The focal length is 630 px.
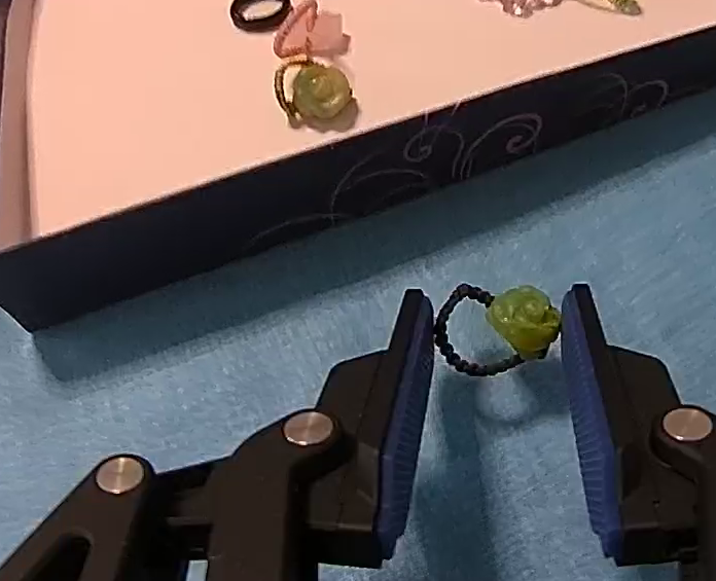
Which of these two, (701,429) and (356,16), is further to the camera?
(356,16)

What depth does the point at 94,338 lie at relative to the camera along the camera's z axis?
0.151 meters

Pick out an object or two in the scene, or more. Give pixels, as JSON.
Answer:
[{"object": "green rose ring", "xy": [513, 329]}]

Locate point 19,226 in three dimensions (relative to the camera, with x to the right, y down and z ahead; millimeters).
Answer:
(-98, -12, 163)

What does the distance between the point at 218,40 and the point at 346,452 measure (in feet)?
0.541

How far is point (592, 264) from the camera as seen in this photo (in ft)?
0.503

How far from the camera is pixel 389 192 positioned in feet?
0.524

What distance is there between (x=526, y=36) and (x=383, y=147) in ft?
0.297

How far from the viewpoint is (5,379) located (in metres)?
0.145

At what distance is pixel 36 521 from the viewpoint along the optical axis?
0.127 metres

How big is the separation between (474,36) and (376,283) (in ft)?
0.326

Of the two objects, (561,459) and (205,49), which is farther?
(205,49)

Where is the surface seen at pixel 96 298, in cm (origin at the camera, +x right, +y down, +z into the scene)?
(-6.6, 0.5, 15.1)

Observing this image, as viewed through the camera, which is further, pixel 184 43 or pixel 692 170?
pixel 184 43

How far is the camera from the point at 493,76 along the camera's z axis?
188mm

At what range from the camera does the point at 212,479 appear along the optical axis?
86 mm

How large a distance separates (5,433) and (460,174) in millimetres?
138

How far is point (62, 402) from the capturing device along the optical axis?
0.143 meters
